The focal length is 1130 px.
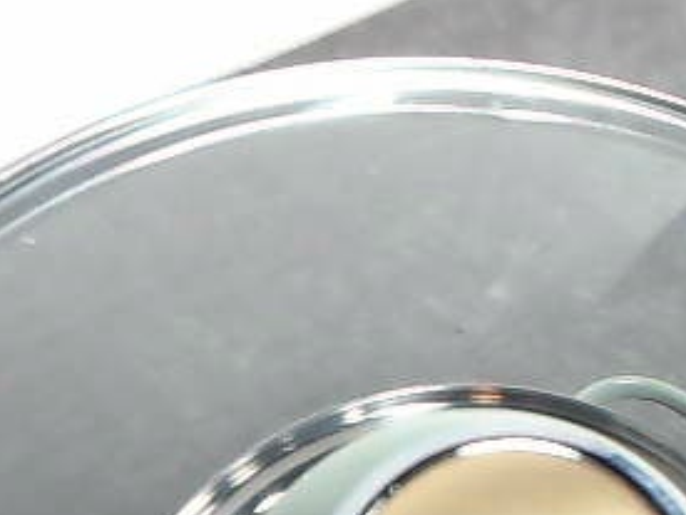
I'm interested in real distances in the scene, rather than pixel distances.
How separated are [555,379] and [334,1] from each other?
37.6 cm

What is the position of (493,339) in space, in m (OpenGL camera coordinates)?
(0.085, -0.046, -0.641)

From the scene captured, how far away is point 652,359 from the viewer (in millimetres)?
622

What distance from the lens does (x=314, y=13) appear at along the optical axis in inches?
33.85

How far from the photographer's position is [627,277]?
0.67 m

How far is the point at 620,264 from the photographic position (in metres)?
0.68

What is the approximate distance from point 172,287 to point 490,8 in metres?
0.35

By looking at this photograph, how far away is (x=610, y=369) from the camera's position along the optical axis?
61.8 centimetres

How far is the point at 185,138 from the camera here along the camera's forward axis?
27.3 cm

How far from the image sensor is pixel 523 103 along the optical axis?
0.941 feet

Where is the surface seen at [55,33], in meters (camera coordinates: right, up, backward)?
(-0.172, 0.134, -0.744)

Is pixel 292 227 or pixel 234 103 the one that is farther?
pixel 292 227

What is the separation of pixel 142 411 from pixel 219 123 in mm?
376

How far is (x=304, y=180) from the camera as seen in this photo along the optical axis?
2.462 feet

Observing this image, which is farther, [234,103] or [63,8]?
[63,8]

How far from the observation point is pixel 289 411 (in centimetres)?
61.5

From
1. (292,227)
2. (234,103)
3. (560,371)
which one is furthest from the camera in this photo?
(292,227)

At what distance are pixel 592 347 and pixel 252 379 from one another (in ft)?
0.63

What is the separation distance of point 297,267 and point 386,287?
5.6 centimetres

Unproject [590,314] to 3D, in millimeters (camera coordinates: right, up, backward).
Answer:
(144, -32, -649)

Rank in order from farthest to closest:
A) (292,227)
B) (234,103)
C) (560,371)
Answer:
(292,227) → (560,371) → (234,103)

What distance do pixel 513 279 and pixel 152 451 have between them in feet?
0.75
